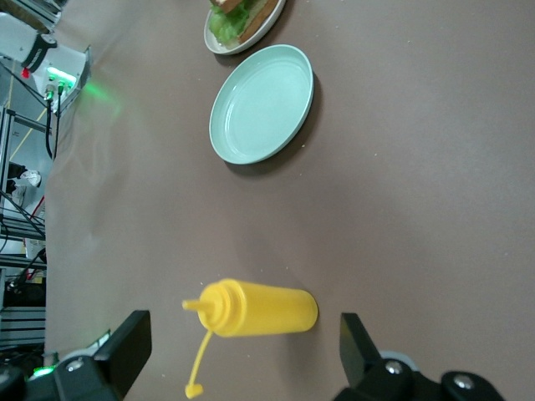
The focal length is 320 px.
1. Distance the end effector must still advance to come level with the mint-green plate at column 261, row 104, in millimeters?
378 millimeters
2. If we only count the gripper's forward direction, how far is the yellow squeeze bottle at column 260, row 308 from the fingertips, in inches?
4.4 inches
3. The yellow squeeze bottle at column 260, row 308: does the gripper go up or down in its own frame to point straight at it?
down
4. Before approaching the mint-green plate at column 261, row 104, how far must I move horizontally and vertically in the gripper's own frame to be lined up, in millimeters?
right by 1 millimeter / up by 174 millimeters
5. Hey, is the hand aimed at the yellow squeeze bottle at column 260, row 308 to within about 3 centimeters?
no
